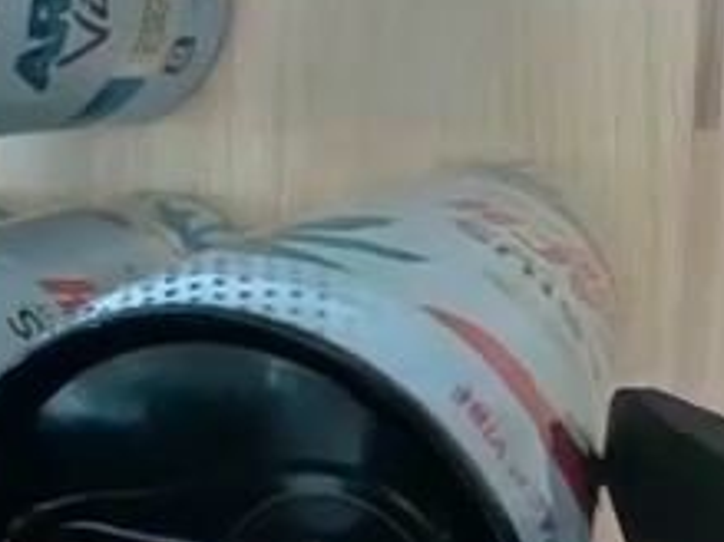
- What distance separates the point at 8,127 from the camera? Round it.
- 7 inches
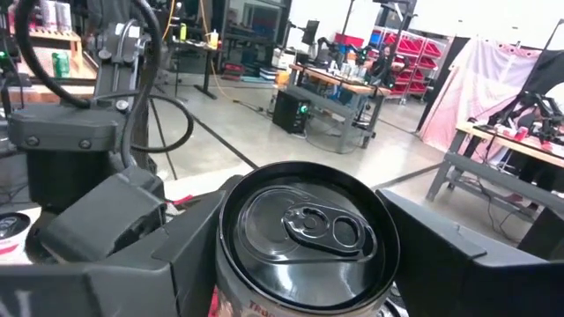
- What distance separates the point at 376,33 from the camera? Round it.
- 192 inches
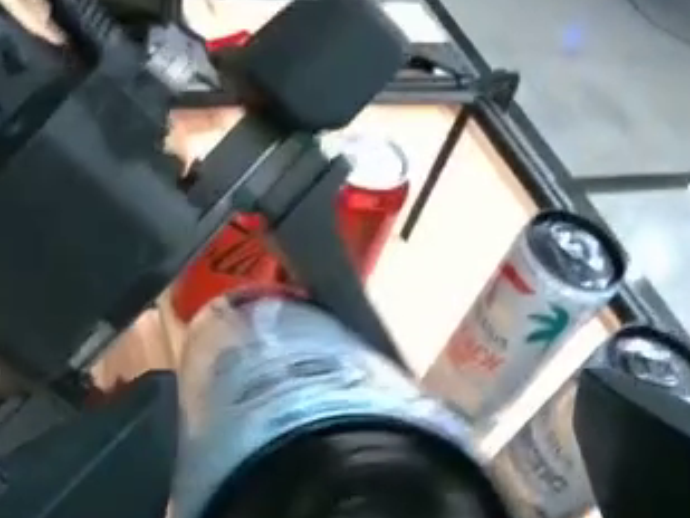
- What distance separates the point at 608,452 from the camera? Round it.
- 4 inches
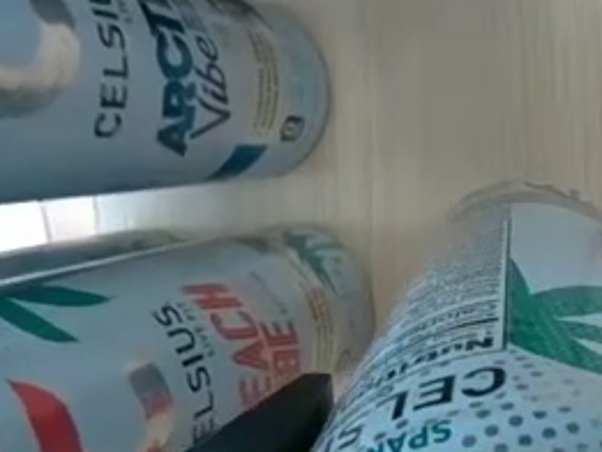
- What distance separates the point at 545,326 from the camera? Round it.
- 3 inches
